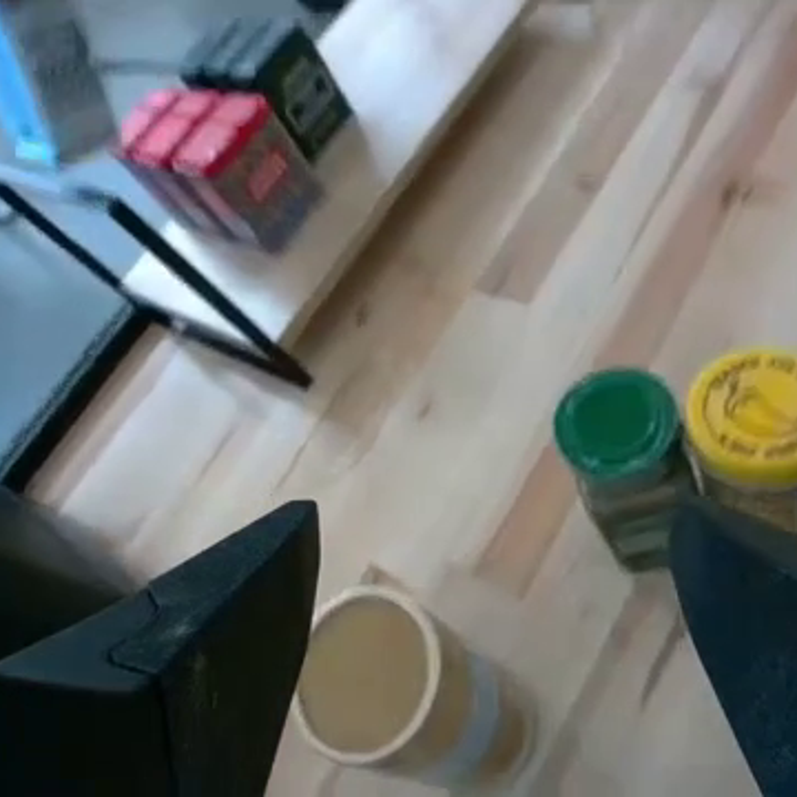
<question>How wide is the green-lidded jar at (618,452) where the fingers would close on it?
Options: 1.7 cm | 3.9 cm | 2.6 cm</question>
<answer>3.9 cm</answer>
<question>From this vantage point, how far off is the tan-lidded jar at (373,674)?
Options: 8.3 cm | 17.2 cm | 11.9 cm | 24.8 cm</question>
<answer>24.8 cm</answer>
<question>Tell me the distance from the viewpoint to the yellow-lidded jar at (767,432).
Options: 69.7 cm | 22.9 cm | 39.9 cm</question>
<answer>22.9 cm</answer>
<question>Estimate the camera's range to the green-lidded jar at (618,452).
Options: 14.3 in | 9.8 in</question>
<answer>9.8 in</answer>
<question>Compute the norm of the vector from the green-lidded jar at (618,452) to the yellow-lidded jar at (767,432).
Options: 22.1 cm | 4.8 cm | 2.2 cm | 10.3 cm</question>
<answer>4.8 cm</answer>
